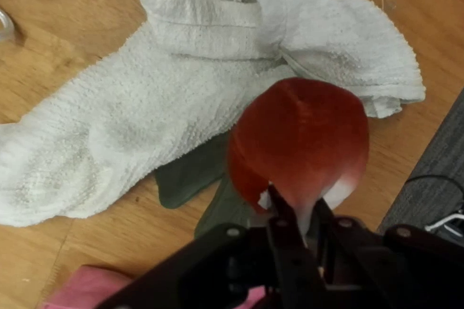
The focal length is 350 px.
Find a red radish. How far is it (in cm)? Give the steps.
Location: (298, 126)
Edge pixels: (247, 202), (354, 95)
Apparent size = sqrt((354 - 247)^2 + (202 - 95)^2) = 151 px
Physical size: about 7.3 cm
Depth = focal length * physical size / apparent size = 350 * 7.3 / 151 = 16.9 cm
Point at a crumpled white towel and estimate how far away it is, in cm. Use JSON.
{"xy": [116, 121], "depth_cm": 22.7}
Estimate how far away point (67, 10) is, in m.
0.256
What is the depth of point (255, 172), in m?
0.160
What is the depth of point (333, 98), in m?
0.164
